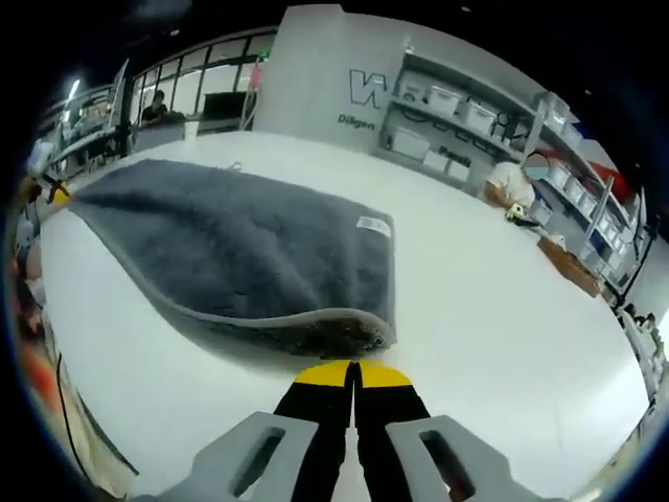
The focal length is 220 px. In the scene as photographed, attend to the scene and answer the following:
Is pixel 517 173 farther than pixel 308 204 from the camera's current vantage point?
Yes

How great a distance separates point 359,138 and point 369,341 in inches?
109.85

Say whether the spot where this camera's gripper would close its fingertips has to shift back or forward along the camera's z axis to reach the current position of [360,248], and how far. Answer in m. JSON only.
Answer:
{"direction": "forward", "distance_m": 0.125}

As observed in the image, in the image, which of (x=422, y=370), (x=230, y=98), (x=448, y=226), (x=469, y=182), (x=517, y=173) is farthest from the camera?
(x=230, y=98)

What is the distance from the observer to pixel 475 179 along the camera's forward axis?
2089 mm

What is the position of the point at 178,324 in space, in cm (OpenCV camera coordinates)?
(-13.4, 5.1, 13.3)

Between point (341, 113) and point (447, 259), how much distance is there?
2.702 meters

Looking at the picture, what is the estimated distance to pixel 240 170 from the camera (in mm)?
422

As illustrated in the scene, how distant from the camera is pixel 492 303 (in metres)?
0.254

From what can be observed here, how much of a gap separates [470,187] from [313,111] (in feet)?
6.946

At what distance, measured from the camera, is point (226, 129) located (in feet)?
7.270

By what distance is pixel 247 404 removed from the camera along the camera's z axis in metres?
0.108

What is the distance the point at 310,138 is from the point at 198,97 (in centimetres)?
290.0

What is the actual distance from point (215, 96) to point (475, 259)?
4.375 m

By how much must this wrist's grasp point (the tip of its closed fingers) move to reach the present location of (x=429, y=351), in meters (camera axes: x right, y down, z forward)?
(0.060, 0.024, 0.044)

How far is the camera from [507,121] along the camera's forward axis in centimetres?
180.3

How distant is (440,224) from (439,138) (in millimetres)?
2421

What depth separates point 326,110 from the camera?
2300 mm

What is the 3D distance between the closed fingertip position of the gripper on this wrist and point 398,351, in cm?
5.2

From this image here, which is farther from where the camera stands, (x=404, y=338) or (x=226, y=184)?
(x=226, y=184)

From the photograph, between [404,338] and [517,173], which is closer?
[404,338]

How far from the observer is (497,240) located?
507 mm

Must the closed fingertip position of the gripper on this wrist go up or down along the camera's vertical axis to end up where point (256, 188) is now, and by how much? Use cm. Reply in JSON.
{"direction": "up", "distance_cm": 17.2}

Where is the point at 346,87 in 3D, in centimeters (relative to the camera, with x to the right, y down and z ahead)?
(-0.2, -212.0, 210.3)

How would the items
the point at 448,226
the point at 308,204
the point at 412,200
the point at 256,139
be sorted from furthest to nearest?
1. the point at 256,139
2. the point at 412,200
3. the point at 448,226
4. the point at 308,204

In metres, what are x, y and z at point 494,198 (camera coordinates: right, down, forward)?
(1.088, -0.457, 1.316)

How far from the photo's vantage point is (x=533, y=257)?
516 millimetres
